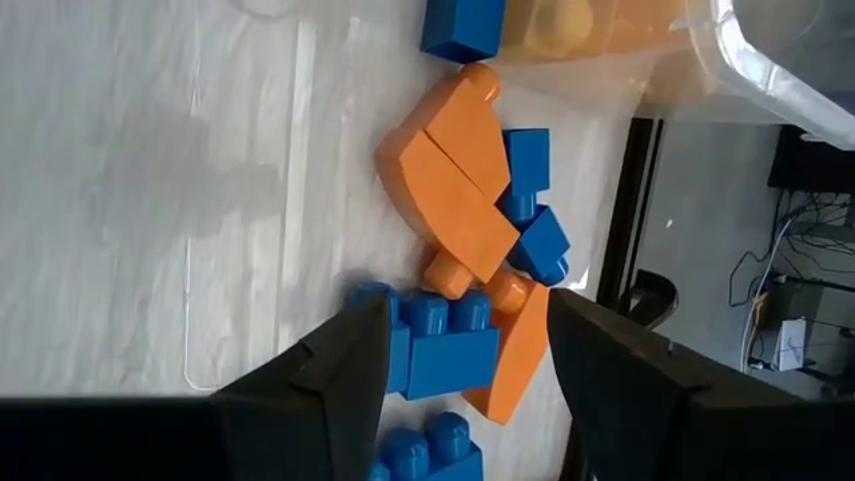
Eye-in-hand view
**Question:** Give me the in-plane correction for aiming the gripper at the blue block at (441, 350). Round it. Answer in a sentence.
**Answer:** It needs 0 centimeters left and 9 centimeters down.

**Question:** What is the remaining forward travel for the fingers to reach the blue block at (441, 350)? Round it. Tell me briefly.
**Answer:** 12 centimeters forward.

